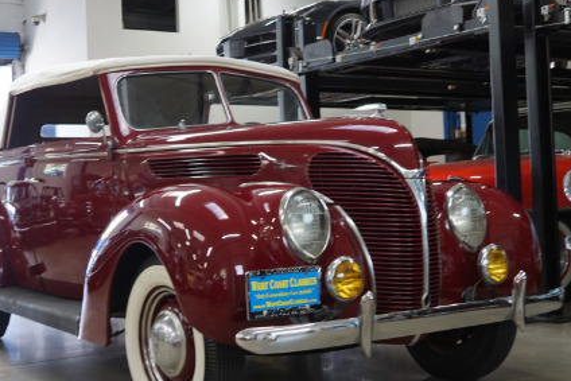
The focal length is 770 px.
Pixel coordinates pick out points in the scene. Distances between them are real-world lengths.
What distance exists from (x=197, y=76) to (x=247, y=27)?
402 centimetres

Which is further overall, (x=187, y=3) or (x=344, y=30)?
(x=187, y=3)

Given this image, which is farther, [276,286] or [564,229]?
[564,229]

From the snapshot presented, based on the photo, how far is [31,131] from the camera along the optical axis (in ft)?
16.1

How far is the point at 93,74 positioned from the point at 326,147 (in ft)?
4.81

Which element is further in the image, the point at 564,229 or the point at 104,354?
the point at 564,229

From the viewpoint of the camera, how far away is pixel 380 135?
10.4ft

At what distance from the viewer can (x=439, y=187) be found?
350cm

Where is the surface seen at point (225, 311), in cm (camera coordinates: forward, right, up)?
(261, -20, -41)

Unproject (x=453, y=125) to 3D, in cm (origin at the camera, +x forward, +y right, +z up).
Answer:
(1512, 325, 125)

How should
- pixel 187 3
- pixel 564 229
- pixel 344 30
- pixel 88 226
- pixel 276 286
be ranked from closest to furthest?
pixel 276 286
pixel 88 226
pixel 564 229
pixel 344 30
pixel 187 3

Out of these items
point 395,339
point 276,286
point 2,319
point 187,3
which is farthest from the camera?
point 187,3

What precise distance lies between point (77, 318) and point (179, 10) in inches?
429

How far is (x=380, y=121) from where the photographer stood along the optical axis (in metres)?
3.25

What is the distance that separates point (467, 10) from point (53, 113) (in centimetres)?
297

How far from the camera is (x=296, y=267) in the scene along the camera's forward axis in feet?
8.85

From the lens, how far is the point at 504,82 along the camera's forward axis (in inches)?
204

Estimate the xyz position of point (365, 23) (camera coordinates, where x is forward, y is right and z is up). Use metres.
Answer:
(7.53, 0.77, 1.61)

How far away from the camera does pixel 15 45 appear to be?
1438 cm

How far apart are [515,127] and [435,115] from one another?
10614 mm

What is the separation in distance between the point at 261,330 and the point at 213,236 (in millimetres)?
378

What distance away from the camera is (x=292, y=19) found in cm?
734

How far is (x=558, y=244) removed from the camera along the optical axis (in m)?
5.18
